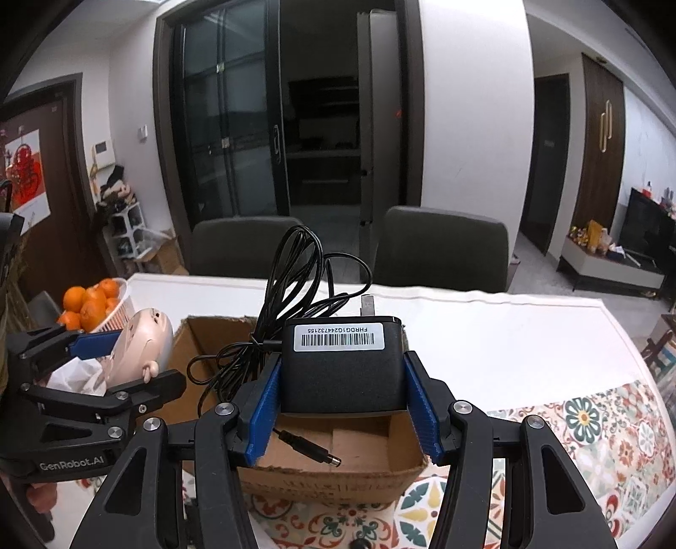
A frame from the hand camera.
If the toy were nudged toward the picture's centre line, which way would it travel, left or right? right
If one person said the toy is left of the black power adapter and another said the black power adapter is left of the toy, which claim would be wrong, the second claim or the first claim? the second claim
